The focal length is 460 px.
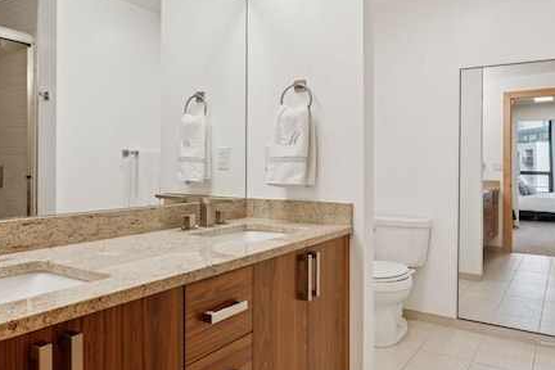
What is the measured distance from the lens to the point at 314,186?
2091 mm

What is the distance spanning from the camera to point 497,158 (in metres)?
3.14

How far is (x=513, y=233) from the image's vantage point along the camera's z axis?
127 inches

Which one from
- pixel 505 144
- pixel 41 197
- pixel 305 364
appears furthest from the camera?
pixel 505 144

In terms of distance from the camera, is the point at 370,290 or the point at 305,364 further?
the point at 370,290

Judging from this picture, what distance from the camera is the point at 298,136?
203 centimetres

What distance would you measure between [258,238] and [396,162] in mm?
1696

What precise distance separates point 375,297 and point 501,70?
5.47 feet

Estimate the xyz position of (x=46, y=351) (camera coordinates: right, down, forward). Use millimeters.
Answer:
(-401, 289, 778)

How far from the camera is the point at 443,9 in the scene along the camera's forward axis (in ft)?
10.6

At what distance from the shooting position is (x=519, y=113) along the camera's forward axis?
9.99 ft

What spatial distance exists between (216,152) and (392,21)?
76.7 inches

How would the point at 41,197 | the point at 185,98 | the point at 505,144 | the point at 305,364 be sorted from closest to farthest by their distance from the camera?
the point at 41,197, the point at 305,364, the point at 185,98, the point at 505,144

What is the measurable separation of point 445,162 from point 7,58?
109 inches

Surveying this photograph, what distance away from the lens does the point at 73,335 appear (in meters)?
0.83

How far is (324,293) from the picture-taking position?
1796 mm

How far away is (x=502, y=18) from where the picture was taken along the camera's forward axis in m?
3.05

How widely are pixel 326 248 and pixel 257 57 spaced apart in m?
1.02

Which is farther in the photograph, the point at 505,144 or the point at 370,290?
the point at 505,144

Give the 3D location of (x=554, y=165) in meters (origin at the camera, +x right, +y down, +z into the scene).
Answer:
(1.69, -0.13, 3.02)

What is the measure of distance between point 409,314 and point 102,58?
8.96 feet

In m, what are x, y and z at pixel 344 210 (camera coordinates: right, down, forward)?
(0.28, 0.10, 2.01)

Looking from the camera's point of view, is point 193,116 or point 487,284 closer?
point 193,116
